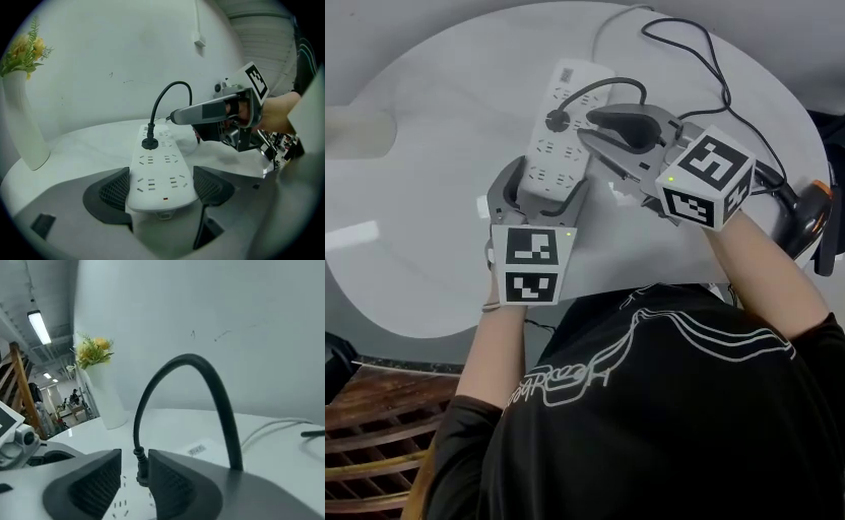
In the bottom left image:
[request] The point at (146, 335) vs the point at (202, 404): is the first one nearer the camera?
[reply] no
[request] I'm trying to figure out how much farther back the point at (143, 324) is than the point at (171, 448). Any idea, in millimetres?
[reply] Around 229 mm, I think.
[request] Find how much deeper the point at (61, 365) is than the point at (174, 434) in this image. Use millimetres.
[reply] Roughly 2602 mm.
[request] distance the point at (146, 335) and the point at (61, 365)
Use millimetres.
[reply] roughly 3737 mm
